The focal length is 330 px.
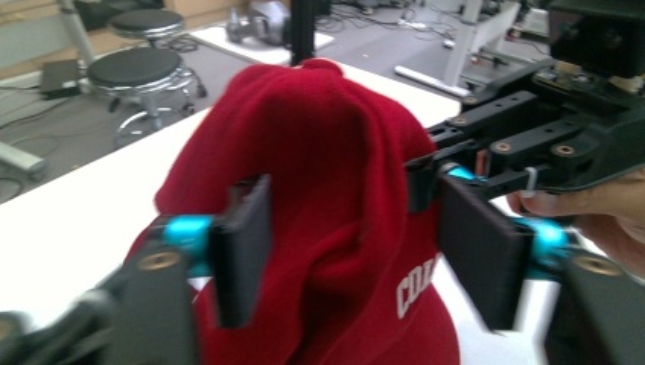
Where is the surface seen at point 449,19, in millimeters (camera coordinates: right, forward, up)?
(1246, 3227, 1609)

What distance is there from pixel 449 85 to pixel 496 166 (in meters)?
2.132

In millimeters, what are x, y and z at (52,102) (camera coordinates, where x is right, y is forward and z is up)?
(-1456, 1763, 431)

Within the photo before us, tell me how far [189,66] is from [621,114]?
237.8 centimetres

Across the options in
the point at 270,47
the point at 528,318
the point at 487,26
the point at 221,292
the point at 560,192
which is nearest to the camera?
the point at 221,292

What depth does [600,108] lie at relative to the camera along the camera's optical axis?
0.474 ft

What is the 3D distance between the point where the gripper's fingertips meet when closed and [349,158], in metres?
0.016

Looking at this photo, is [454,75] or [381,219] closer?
[381,219]

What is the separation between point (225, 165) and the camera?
105mm

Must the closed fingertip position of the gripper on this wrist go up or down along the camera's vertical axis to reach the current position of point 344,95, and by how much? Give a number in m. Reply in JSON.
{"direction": "up", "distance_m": 0.037}

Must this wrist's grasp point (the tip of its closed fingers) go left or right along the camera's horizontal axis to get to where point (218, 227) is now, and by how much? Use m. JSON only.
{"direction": "left", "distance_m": 0.033}

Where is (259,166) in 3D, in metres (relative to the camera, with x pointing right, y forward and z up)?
(-0.020, 0.103, 0.005)

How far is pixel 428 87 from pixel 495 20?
0.552 meters

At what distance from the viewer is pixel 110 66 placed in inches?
45.51

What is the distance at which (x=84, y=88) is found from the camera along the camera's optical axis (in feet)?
6.120

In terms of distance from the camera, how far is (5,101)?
1.755 meters

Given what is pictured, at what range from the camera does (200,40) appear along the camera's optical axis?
249.3 cm

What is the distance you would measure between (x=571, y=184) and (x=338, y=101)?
104 millimetres

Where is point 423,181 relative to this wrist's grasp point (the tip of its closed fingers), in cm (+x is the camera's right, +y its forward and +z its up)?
(3.3, 2.5, 0.8)

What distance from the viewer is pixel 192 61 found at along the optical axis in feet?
7.286

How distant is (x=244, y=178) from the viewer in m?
0.102

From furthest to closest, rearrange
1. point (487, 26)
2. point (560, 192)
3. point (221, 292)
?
point (487, 26) > point (560, 192) > point (221, 292)

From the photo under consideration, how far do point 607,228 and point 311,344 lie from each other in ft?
0.573

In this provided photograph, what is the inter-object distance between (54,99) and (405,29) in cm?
263.3

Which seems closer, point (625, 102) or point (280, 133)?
point (280, 133)

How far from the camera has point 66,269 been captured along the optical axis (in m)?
0.303

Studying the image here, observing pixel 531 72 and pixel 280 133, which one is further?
pixel 531 72
